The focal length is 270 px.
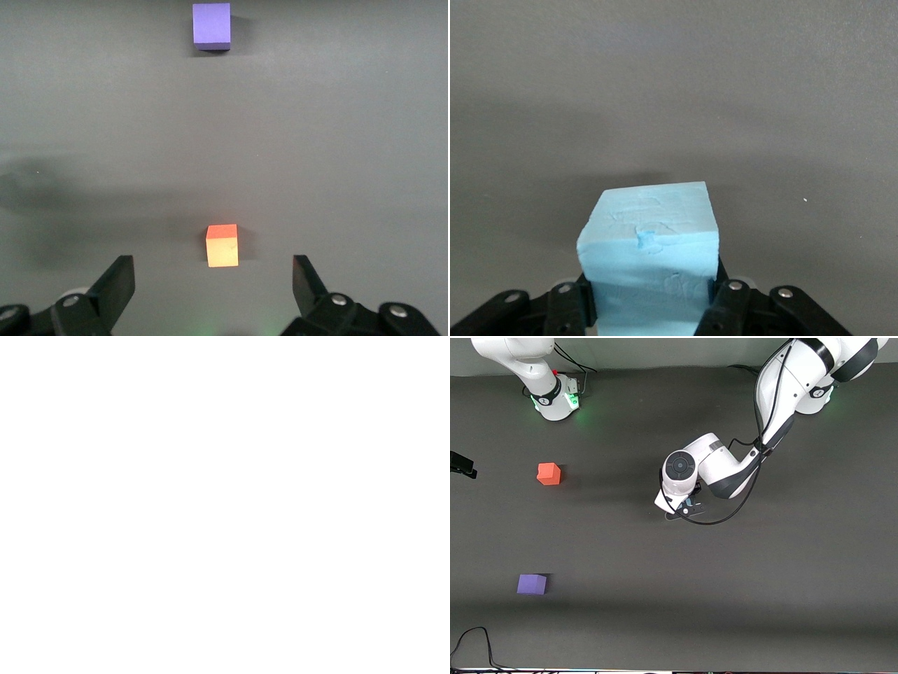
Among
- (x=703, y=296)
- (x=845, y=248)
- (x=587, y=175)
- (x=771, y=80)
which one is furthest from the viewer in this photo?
(x=845, y=248)

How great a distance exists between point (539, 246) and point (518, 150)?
0.085 meters

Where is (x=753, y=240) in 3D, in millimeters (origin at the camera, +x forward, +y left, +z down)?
(228, -65, 58)

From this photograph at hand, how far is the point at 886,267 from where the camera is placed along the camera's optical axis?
0.237m

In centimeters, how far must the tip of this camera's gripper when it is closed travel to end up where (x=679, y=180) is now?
7.4

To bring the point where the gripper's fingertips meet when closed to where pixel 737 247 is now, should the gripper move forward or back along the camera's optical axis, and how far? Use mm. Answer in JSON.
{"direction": "forward", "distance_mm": 67}

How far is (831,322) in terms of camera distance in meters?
0.092

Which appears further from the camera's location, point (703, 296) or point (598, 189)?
point (598, 189)

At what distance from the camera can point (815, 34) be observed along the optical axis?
0.179m

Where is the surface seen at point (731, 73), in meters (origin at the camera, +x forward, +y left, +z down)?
(0.187, -0.038, -0.068)

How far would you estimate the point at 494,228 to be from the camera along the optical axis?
0.227m

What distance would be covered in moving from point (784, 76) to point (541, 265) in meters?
0.250

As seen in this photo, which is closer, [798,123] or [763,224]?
[798,123]

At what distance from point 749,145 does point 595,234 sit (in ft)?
0.438

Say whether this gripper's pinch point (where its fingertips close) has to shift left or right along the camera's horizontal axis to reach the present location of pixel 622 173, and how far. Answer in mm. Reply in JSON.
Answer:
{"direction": "left", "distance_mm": 32}

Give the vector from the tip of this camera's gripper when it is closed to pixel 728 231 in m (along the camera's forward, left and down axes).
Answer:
(0.062, -0.054, -0.012)

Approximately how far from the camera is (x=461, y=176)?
212 mm

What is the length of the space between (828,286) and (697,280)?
18.9 centimetres

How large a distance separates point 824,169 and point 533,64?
0.227m

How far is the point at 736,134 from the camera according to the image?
0.201 metres

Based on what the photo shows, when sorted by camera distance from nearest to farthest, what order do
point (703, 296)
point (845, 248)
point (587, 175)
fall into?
point (703, 296) → point (587, 175) → point (845, 248)

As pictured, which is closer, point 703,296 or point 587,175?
point 703,296

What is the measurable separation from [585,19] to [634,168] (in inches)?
4.20

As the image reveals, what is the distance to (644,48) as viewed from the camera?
0.183 m

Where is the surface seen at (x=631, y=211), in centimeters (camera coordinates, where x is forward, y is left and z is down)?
(13.2, 2.2, 1.9)

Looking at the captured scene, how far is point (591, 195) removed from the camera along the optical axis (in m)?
0.216

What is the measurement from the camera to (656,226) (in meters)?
0.117
